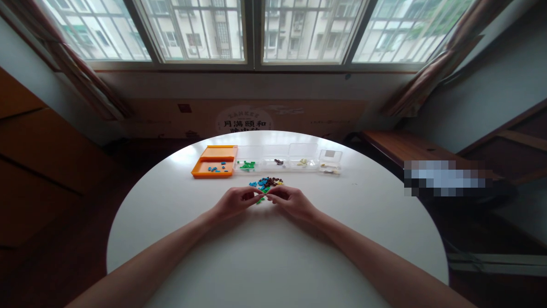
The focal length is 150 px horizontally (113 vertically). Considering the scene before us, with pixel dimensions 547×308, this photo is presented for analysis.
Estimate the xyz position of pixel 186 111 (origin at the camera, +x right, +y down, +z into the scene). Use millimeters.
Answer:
(-760, -486, 1196)

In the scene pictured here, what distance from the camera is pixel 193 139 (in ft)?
4.840

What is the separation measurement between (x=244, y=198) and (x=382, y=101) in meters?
1.563

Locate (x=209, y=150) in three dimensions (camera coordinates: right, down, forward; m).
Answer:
(-0.250, -0.018, 0.543)

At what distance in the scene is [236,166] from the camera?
0.485 metres

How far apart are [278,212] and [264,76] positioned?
1211mm

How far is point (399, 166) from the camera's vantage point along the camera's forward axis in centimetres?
96.8

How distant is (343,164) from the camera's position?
0.509 m

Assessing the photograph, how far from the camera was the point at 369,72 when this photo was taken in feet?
3.760

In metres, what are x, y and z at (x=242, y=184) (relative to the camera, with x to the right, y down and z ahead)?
(-0.094, 0.117, 0.422)

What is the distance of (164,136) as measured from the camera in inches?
53.26

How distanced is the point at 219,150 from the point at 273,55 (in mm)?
1359

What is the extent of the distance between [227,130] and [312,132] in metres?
0.845

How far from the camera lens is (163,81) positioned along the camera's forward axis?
0.987 meters

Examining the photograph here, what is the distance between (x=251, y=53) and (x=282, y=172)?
1.112 meters

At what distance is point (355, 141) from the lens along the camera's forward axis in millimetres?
1380

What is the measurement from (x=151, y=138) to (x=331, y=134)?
180.4 cm

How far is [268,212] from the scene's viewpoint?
0.353 metres
